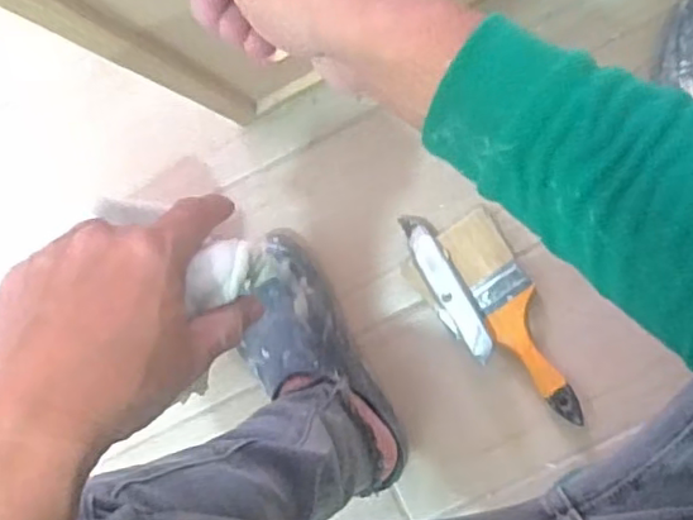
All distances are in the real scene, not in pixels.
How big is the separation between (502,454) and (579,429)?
8.3 cm

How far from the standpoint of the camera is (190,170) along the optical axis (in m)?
0.820

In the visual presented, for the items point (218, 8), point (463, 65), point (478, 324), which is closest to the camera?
point (463, 65)

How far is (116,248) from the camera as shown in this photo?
13.05 inches

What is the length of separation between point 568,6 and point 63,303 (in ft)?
1.988

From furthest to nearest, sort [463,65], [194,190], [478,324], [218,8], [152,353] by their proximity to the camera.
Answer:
[194,190] > [478,324] > [218,8] > [152,353] > [463,65]

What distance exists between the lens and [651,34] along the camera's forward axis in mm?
730

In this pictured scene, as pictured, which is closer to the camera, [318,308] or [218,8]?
[218,8]

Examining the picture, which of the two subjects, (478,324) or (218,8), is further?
(478,324)

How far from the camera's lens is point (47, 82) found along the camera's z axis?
33.30 inches

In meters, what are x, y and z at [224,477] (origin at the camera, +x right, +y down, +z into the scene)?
(-0.085, 0.151, 0.525)

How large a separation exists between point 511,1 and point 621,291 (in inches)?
20.31

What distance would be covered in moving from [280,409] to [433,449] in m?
0.199

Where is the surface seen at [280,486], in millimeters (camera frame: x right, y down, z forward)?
(-51, 173, 576)

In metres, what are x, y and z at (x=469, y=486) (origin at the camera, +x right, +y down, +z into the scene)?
(0.129, 0.236, 0.779)

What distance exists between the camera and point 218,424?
2.668 feet

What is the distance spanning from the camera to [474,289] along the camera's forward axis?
29.27 inches

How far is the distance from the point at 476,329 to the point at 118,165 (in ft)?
1.487

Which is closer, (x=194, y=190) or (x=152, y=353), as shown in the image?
(x=152, y=353)

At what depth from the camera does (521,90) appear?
28.2 centimetres

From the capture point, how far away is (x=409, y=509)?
0.782 meters

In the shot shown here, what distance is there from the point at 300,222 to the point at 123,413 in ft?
1.650

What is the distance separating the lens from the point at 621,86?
285mm
